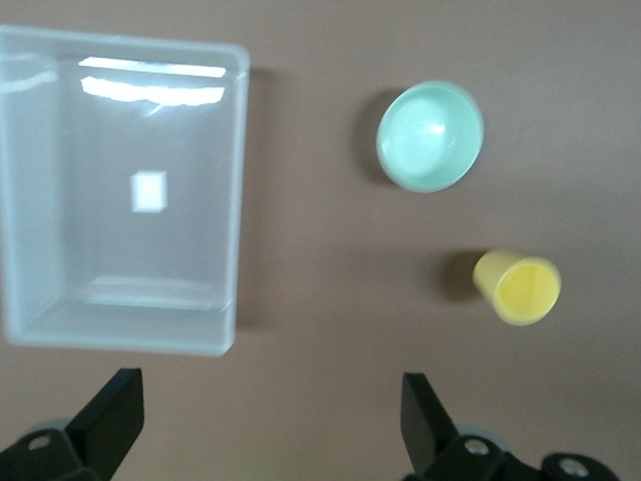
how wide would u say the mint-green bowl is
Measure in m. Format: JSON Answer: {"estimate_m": 0.131}
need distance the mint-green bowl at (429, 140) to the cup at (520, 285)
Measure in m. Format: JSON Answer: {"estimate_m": 0.210}
